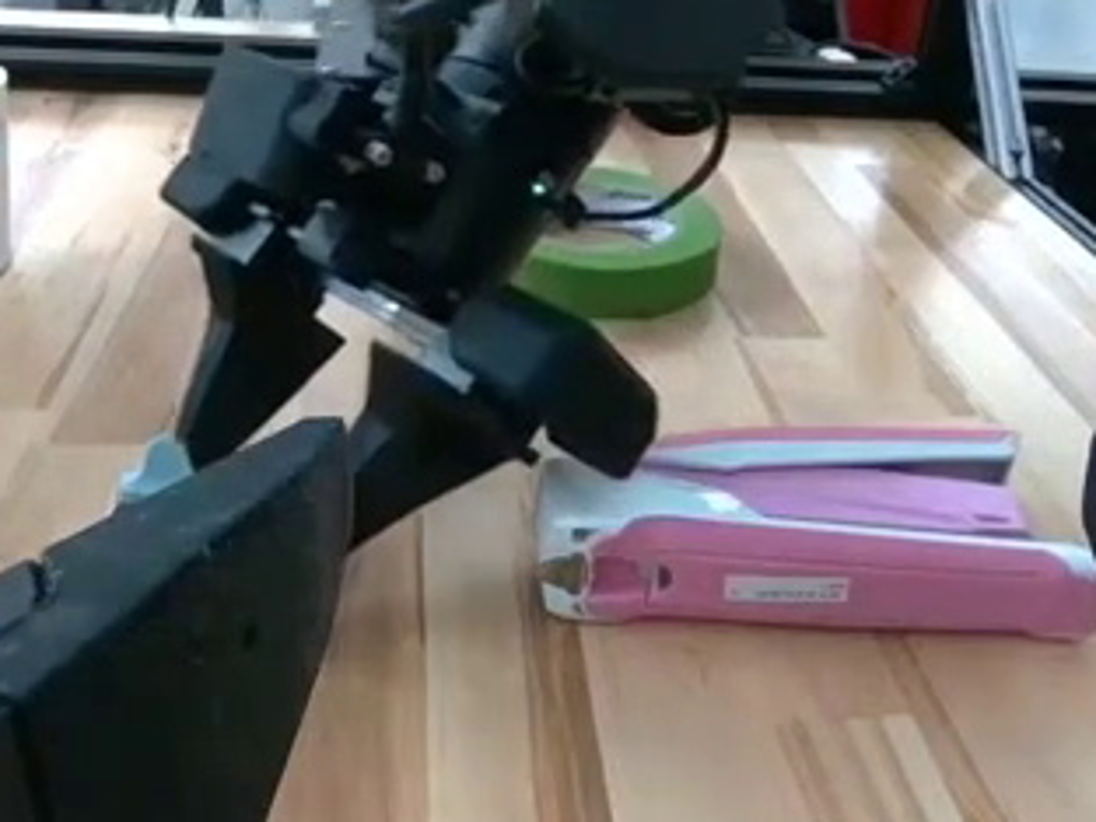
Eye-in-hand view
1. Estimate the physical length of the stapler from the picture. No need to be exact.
15 centimetres
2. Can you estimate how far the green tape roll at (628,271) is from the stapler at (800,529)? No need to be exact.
20 centimetres
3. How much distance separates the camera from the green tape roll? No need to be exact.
50 centimetres
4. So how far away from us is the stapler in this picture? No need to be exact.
33 centimetres
